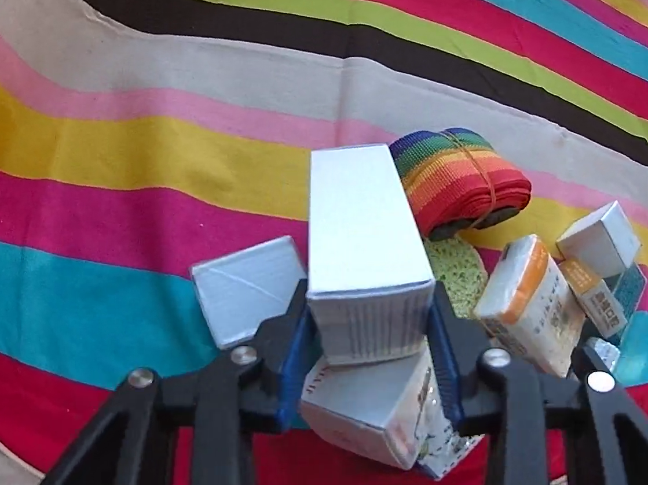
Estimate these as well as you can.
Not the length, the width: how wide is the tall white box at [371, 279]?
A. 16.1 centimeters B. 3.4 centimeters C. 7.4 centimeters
B
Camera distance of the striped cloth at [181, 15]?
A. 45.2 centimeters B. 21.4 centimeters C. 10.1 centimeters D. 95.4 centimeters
B
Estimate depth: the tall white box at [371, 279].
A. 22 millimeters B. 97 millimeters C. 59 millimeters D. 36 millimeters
B
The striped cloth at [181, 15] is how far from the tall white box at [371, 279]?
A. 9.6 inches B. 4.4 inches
A
